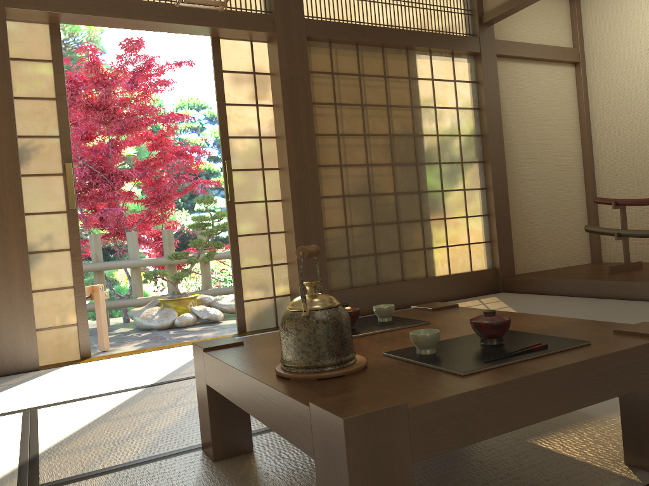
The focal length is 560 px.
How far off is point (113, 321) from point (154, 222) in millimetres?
1418

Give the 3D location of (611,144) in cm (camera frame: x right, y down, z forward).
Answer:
(289, -99, 565)

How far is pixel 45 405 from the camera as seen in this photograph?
101 inches

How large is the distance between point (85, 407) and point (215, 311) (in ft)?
10.4

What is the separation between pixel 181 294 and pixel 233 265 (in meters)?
1.98

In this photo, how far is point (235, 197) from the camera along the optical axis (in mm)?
4261

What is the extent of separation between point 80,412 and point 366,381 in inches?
67.4

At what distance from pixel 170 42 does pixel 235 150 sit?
6.99 metres

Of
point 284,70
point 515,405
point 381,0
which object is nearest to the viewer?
point 515,405

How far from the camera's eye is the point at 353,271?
4590mm

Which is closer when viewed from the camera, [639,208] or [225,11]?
[225,11]

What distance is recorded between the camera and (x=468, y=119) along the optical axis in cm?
520

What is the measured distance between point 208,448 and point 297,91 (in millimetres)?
3135

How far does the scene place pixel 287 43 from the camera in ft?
14.0

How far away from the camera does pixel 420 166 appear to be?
493 cm

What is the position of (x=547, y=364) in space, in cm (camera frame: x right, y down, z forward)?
(48, 26, 120)

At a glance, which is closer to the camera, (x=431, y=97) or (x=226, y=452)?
(x=226, y=452)

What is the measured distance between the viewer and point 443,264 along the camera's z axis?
16.5 feet

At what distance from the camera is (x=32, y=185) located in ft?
11.9

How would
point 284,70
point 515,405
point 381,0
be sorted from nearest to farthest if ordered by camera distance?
1. point 515,405
2. point 284,70
3. point 381,0

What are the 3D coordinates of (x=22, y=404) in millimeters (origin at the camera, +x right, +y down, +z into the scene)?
(-1412, 754, 2629)

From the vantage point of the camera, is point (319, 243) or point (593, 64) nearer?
point (319, 243)

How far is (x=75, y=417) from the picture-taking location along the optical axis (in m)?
2.33
